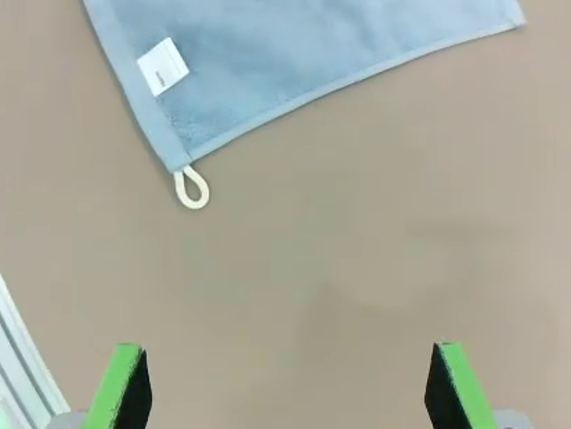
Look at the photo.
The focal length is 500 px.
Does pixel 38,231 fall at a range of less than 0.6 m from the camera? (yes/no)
yes
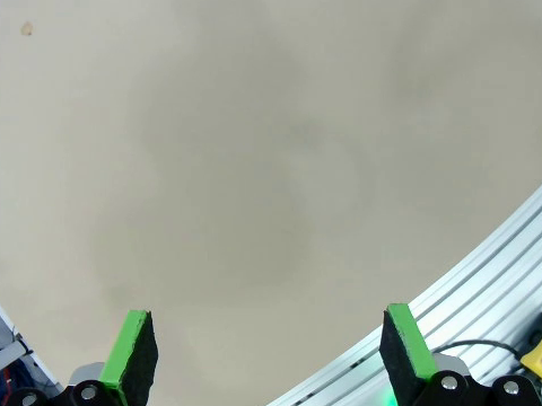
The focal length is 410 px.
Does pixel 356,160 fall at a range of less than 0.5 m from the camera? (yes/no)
yes
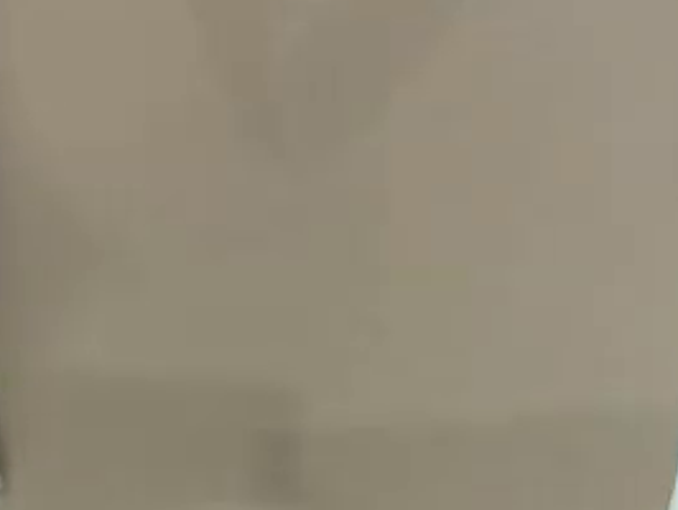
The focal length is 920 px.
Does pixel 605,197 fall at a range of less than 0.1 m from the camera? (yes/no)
no
